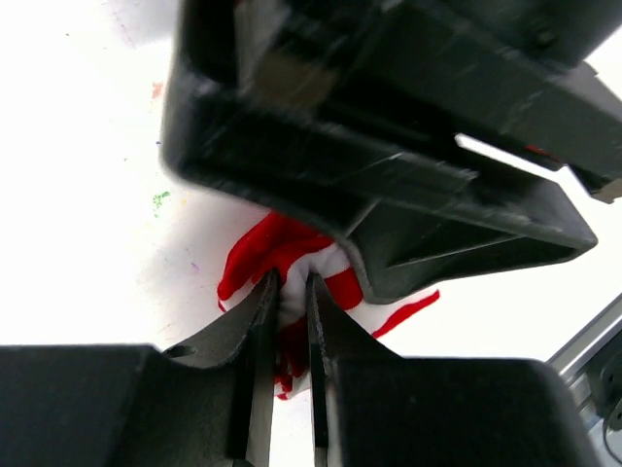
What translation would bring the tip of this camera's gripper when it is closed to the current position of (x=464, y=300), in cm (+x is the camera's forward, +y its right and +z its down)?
(6.4, 9.3, 1.8)

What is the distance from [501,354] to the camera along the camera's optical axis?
23.5cm

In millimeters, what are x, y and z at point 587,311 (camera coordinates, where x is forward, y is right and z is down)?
(261, 193, 53)

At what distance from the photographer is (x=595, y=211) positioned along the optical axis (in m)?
0.244

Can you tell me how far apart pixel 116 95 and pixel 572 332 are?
0.993 feet

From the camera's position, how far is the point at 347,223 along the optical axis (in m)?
0.081

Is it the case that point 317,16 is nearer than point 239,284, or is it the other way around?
point 317,16

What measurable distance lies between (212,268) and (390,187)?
0.354 feet

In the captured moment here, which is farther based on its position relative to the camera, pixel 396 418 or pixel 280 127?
pixel 280 127

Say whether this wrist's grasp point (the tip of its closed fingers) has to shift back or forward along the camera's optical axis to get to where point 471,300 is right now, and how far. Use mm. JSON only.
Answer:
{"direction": "forward", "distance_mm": 66}

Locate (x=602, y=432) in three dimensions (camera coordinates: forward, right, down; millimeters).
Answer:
(289, 225, 151)

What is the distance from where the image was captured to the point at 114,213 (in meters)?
0.138

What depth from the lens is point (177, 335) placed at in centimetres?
15.5

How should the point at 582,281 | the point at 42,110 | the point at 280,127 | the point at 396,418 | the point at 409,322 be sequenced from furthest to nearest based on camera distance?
the point at 582,281 → the point at 409,322 → the point at 42,110 → the point at 280,127 → the point at 396,418

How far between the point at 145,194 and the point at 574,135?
0.131 m

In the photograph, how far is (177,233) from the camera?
0.486 feet

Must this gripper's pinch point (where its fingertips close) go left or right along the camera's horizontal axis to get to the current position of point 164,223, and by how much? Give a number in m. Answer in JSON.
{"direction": "left", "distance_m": 0.050}

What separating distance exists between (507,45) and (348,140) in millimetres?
24

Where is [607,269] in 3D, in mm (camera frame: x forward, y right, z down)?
(261, 207, 24)

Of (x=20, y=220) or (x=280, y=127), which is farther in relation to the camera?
(x=20, y=220)

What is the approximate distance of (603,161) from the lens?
7.2 centimetres

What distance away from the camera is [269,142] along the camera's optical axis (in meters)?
0.052

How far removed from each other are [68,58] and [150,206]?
0.055m

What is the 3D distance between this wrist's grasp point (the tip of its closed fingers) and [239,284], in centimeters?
2.2

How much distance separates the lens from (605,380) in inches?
10.47

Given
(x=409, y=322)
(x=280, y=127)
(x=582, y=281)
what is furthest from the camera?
(x=582, y=281)

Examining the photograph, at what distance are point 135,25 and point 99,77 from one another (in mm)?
22
